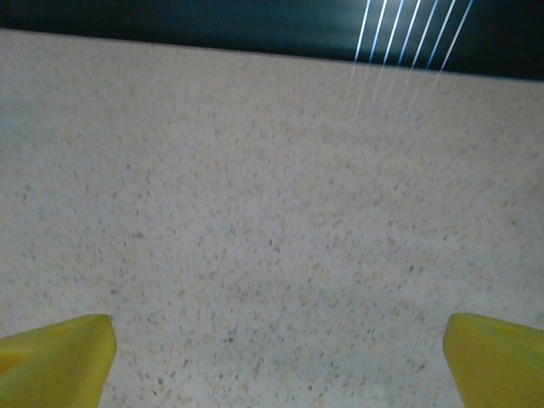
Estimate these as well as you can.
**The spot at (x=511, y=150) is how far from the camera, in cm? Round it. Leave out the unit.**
31

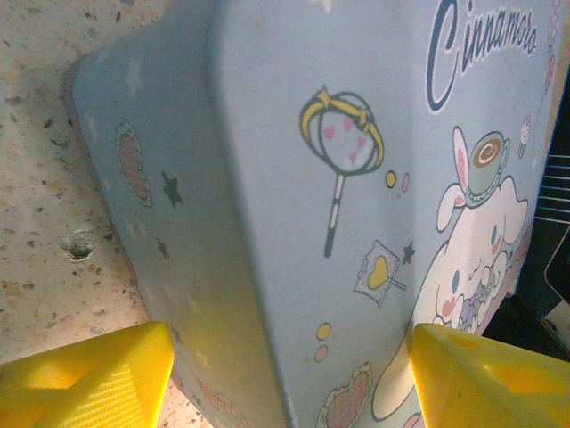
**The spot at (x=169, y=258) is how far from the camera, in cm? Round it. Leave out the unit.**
7

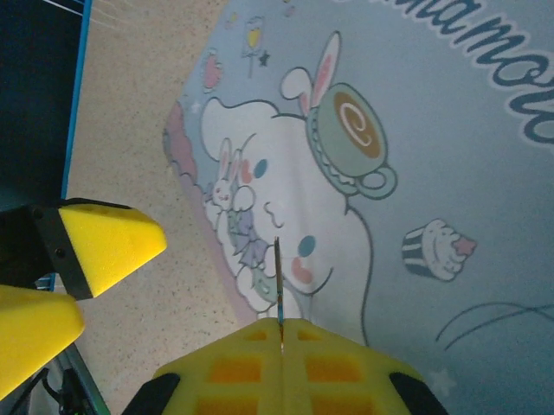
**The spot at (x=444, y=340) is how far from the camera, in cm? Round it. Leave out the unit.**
8

